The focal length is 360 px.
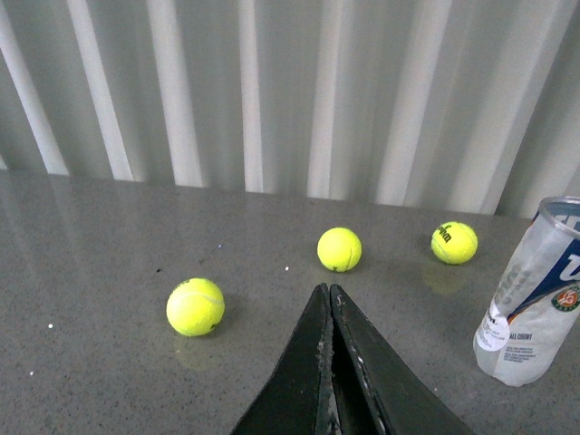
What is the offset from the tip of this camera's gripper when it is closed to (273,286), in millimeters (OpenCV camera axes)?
(-32, 70, 418)

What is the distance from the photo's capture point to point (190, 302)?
0.413 m

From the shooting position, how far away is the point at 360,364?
0.069m

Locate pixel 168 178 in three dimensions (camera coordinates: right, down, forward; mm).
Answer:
(-280, -101, 832)

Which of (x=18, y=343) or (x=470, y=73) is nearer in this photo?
(x=18, y=343)

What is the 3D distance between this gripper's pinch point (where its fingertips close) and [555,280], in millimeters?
321

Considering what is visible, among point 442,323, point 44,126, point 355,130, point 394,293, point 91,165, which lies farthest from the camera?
point 91,165

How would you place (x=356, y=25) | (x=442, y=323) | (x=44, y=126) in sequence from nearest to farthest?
(x=442, y=323)
(x=356, y=25)
(x=44, y=126)

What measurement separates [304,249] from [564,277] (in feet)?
1.182

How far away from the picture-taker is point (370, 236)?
653 mm

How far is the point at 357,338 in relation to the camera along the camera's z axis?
0.249ft

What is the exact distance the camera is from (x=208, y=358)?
409 mm

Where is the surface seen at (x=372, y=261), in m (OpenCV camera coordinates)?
(0.134, 0.063, 0.587)

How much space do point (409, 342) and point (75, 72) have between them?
0.777 meters

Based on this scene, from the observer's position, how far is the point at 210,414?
0.354m

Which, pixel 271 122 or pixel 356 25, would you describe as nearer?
pixel 356 25

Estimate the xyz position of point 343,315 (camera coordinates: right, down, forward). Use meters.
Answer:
(0.013, 0.021, 0.084)

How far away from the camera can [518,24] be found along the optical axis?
569 millimetres

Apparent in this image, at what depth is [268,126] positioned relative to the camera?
69.8cm

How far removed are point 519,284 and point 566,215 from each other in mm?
79

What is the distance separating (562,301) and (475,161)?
422 mm

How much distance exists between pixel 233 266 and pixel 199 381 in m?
0.198

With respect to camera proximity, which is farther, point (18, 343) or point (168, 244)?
point (168, 244)

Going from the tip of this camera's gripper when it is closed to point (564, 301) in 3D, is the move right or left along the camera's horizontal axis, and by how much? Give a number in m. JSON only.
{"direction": "right", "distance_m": 0.248}

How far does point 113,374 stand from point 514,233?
70.5cm

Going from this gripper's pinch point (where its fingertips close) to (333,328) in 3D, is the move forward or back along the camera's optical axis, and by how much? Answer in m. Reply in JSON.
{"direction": "back", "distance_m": 0.021}

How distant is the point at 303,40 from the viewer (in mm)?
621
